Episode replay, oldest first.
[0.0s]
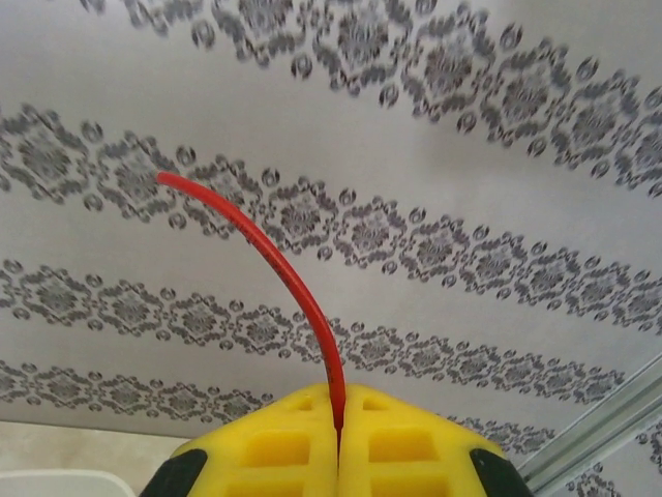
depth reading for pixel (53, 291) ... 34.2 centimetres.
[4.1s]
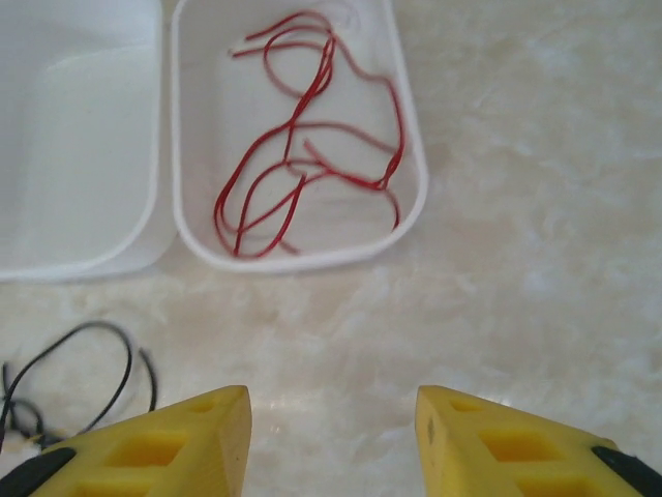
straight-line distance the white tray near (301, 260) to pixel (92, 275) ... 18.3 centimetres.
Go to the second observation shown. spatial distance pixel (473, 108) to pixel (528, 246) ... 12.4 centimetres.
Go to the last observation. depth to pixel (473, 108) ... 33.7 centimetres.
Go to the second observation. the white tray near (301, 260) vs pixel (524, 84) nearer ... The white tray near (301, 260).
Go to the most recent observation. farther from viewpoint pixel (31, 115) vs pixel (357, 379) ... Pixel (31, 115).
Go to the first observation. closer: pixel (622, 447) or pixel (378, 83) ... Pixel (378, 83).
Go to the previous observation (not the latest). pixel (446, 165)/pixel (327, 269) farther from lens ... Pixel (327, 269).
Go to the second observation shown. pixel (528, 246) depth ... 30.2 centimetres.
